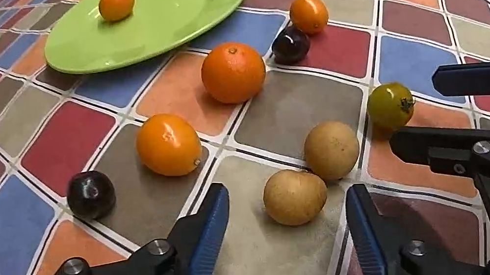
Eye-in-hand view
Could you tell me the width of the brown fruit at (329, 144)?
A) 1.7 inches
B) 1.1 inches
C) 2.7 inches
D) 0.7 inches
B) 1.1 inches
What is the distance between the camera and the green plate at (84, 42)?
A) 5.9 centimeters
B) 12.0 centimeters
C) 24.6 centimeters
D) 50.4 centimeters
C) 24.6 centimeters
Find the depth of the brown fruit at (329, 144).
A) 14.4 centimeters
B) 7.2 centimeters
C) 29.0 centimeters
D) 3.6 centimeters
A) 14.4 centimeters
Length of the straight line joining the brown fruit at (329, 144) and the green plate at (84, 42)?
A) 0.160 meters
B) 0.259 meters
B) 0.259 meters
